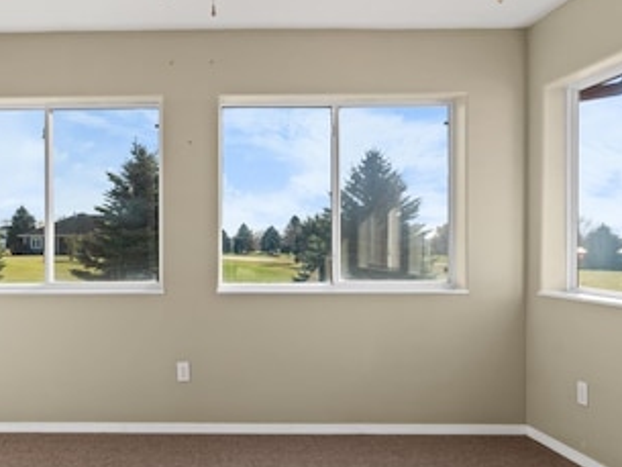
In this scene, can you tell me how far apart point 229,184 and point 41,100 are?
134cm

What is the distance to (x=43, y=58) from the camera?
3.47 meters

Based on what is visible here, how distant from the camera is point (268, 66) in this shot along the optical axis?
3.75 meters

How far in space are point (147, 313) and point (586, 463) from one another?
254 cm

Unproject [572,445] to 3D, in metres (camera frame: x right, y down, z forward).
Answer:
(1.38, 1.17, 3.61)

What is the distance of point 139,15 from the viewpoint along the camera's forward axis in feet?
10.9

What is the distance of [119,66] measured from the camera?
3.56 m

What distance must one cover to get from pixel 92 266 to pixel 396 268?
6.52ft

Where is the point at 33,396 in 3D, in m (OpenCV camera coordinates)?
(-1.74, 1.03, 3.38)

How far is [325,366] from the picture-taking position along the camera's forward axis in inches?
148

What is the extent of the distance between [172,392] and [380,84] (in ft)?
7.68

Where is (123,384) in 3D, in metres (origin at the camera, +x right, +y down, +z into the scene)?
(-1.19, 0.96, 3.51)

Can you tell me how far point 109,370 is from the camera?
349 centimetres

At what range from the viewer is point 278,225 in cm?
387

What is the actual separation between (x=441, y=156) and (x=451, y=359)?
130 centimetres

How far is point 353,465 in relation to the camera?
323cm

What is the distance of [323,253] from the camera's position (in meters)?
3.92

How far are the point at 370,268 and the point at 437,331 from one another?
559mm
